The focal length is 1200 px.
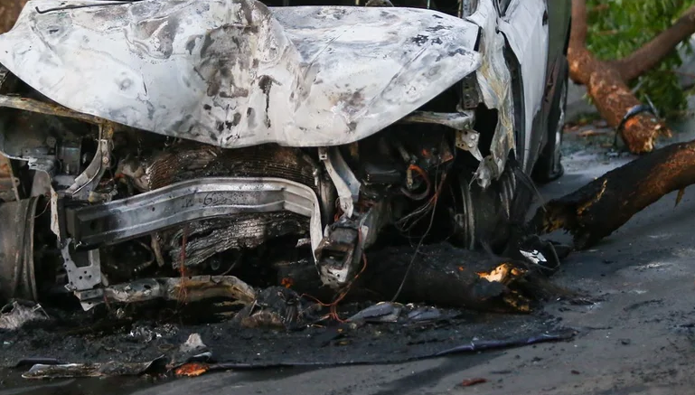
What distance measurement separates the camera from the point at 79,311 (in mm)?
5580

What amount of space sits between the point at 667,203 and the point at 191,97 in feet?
11.1

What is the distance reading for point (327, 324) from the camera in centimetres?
500

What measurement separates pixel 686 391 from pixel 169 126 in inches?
86.3

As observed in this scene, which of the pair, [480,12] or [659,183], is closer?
[480,12]

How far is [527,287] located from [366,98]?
1153mm

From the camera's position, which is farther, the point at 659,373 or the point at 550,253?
the point at 550,253

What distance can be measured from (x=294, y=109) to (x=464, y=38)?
30.3 inches

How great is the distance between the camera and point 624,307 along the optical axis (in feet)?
16.5

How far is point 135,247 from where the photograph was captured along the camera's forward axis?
533 cm

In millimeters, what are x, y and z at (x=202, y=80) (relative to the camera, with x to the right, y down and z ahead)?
(-580, -467, 4784)

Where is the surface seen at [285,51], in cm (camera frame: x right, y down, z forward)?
(-25, -58, 475)

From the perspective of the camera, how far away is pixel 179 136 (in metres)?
4.78

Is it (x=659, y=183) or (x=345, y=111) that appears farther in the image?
(x=659, y=183)

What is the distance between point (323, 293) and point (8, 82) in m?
1.60

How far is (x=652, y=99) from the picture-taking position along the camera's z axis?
31.1ft

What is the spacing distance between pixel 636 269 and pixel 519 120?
907 millimetres

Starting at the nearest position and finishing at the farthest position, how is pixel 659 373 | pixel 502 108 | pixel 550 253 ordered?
pixel 659 373, pixel 502 108, pixel 550 253

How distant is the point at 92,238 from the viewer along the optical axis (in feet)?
16.5

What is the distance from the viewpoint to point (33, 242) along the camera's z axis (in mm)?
5418

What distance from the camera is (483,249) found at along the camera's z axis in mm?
5226

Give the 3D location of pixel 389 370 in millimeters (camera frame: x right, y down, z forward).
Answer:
(158, 641, 4456)

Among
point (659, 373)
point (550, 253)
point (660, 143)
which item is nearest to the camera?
point (659, 373)
